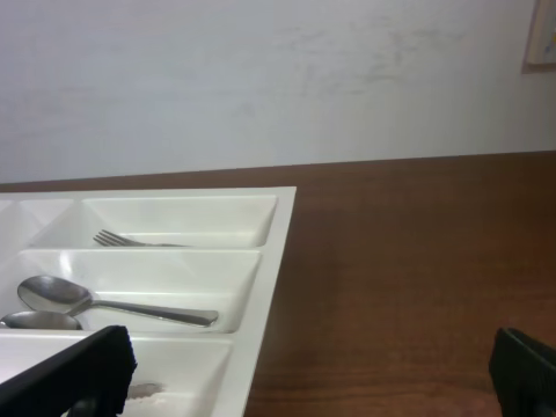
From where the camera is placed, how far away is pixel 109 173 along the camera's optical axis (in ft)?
2.121

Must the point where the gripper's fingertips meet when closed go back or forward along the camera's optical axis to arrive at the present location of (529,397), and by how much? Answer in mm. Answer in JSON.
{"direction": "back", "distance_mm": 20}

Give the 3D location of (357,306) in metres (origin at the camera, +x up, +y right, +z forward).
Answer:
(-0.090, 0.073, 0.340)

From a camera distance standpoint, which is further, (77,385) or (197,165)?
(197,165)

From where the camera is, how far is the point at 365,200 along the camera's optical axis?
50.3cm

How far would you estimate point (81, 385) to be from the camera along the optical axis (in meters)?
0.079

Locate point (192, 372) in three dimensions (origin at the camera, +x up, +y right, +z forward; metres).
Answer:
(-0.115, -0.059, 0.268)

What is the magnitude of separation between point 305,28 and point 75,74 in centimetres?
34.0

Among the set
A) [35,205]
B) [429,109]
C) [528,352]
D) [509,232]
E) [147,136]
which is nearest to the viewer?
[528,352]

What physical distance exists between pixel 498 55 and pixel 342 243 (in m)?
0.367

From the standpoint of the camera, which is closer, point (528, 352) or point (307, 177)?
point (528, 352)

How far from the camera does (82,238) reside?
0.465 meters

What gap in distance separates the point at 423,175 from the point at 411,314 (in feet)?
0.948

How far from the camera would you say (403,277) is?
36.5 cm

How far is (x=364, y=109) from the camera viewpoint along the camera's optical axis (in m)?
0.567

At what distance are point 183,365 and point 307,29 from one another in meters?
0.448

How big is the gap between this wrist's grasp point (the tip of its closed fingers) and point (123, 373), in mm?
45

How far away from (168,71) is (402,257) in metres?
0.419

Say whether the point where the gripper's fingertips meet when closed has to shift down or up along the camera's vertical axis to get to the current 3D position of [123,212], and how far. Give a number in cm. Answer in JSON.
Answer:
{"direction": "up", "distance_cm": 3.0}

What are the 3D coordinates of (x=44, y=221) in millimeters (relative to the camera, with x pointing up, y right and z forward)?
(-16, -284, 480)

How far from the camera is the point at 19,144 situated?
628 millimetres

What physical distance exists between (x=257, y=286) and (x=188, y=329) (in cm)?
8.4

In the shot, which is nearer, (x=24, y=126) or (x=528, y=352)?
(x=528, y=352)

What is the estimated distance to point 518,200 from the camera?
46.4 cm

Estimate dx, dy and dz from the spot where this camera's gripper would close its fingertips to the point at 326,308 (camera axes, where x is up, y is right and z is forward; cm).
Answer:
(-5.7, 3.7, 24.7)

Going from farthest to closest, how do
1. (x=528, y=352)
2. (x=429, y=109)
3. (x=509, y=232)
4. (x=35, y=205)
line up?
(x=429, y=109), (x=35, y=205), (x=509, y=232), (x=528, y=352)

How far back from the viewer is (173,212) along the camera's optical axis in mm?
455
